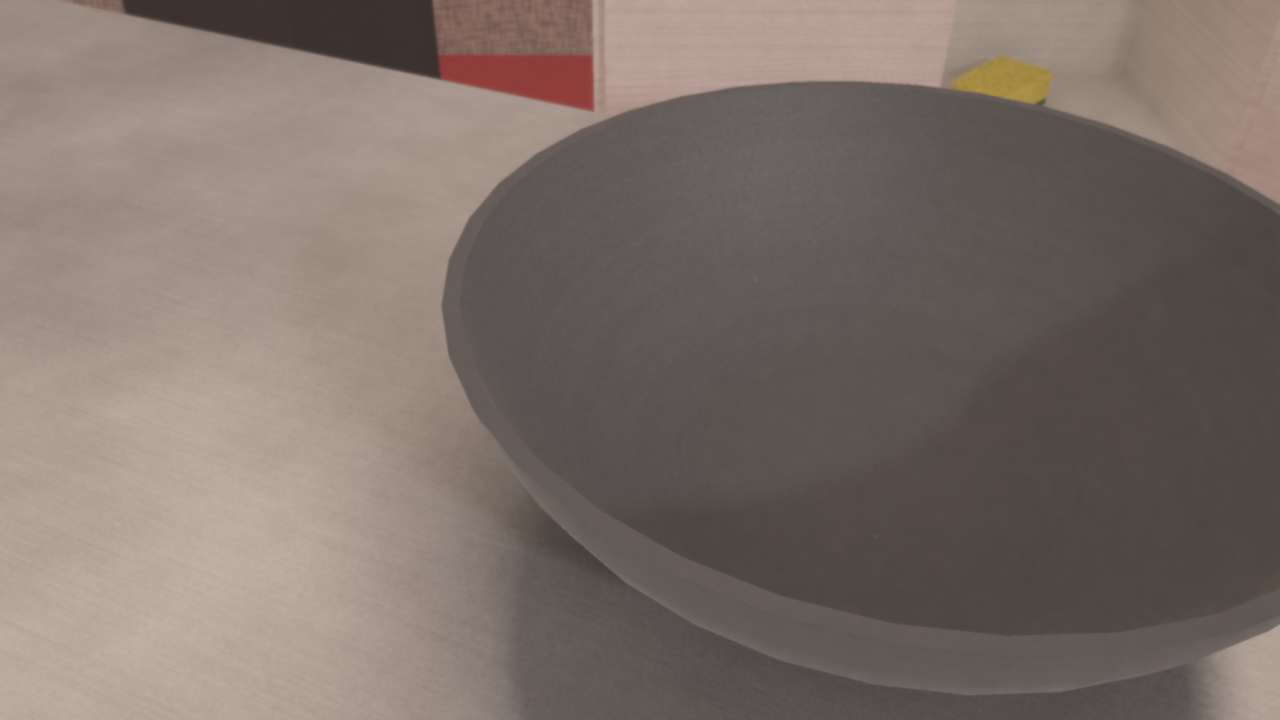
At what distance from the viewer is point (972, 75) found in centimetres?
108.1

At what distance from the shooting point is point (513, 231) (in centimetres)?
21.5

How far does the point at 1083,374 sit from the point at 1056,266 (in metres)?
0.027

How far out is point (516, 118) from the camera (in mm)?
345

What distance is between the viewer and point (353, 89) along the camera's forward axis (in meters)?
0.360

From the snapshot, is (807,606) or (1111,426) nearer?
(807,606)

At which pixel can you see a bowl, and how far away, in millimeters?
(892, 379), 239 millimeters

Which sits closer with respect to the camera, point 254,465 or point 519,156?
point 254,465

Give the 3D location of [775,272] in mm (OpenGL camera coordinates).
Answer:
(31, 20, -255)

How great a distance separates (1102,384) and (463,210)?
0.166 m

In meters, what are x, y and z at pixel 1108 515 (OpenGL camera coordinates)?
(0.087, -0.029, -0.206)

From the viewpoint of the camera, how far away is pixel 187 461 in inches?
8.74

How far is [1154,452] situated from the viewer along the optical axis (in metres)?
0.212

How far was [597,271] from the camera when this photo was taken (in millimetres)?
235

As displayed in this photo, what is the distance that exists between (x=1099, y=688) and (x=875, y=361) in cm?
8.5

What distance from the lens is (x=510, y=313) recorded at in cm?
20.8

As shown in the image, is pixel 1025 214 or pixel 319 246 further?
pixel 319 246

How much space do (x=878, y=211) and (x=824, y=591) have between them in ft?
0.337
